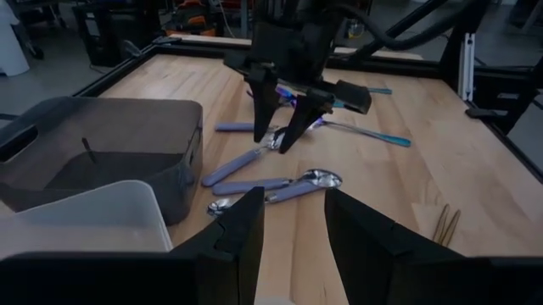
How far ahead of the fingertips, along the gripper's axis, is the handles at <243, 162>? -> approx. 25.5 cm
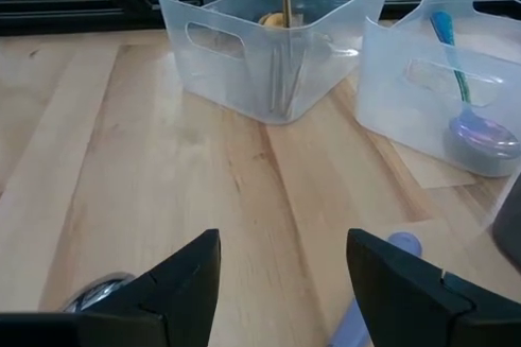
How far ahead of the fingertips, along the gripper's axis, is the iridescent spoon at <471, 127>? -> approx. 12.9 cm
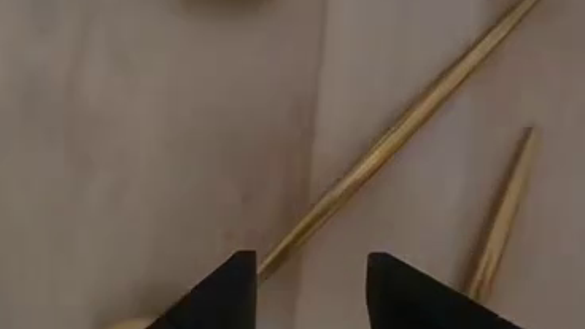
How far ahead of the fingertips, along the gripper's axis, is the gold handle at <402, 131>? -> approx. 5.1 cm
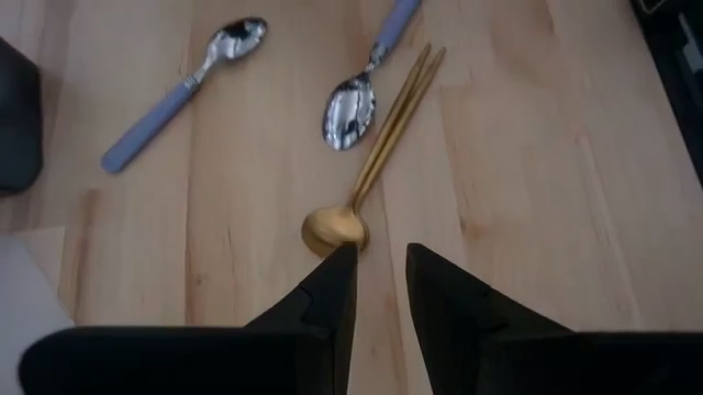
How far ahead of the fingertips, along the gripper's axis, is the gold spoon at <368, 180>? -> approx. 13.2 cm
